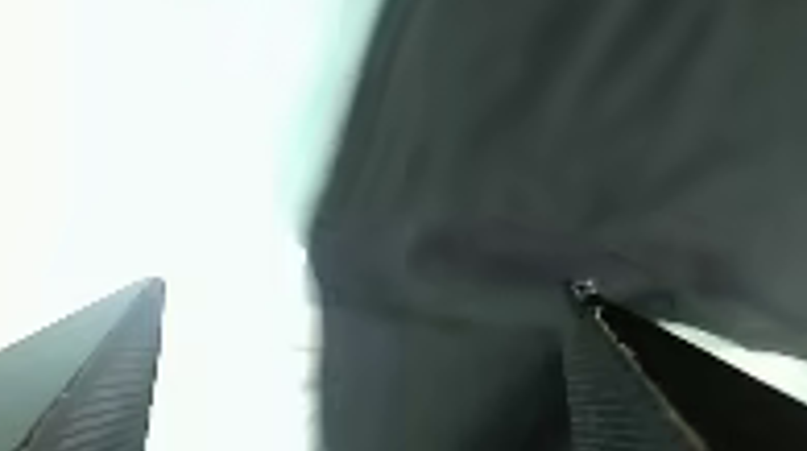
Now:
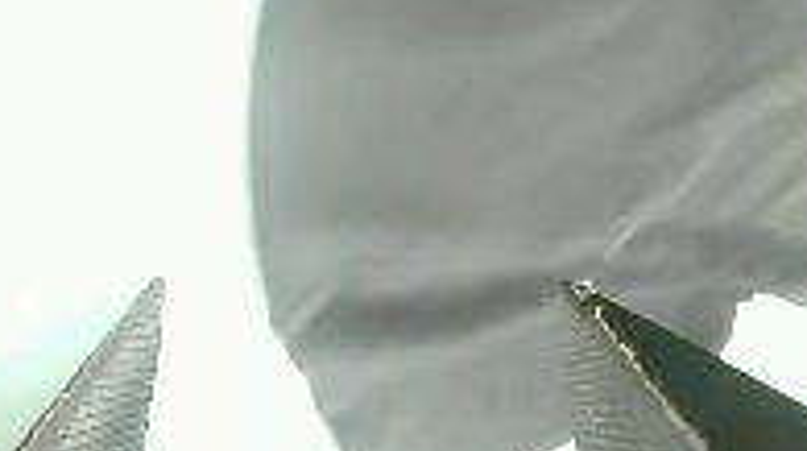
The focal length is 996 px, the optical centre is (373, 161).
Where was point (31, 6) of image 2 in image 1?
out of view
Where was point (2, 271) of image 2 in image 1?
out of view
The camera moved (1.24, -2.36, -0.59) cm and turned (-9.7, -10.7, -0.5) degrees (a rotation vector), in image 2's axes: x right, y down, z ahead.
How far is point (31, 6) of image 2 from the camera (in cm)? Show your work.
Match in image 1: out of view, so can't triangulate
Depth ≈ 18.8 cm
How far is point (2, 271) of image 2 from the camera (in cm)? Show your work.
Match in image 1: out of view, so can't triangulate
Depth ≈ 22.7 cm
